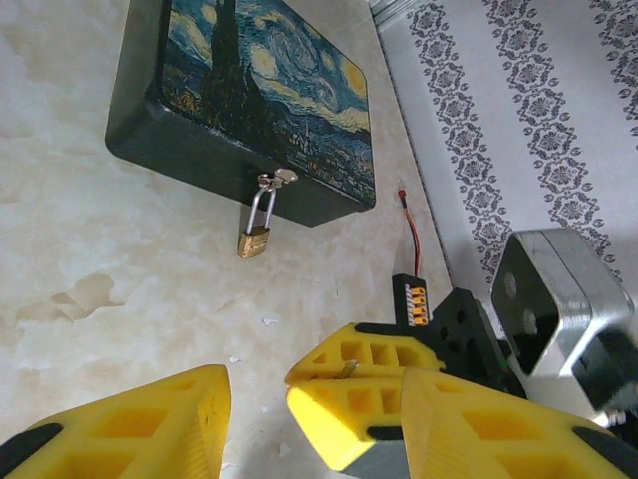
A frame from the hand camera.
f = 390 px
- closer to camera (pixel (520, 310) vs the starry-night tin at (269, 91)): Pixel (520, 310).
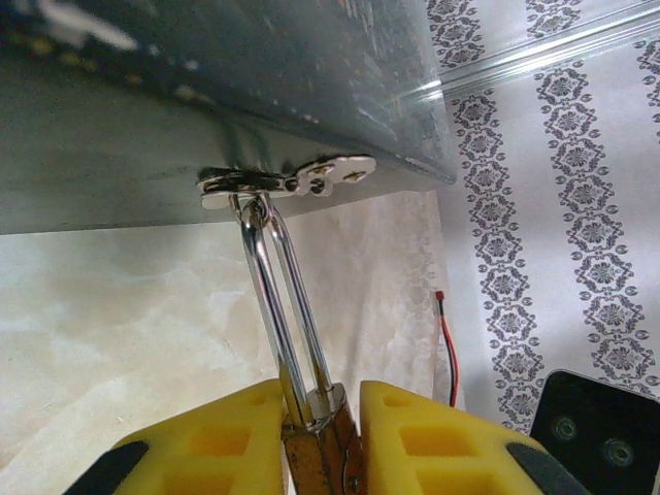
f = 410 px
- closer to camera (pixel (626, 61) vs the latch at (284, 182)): The latch at (284, 182).
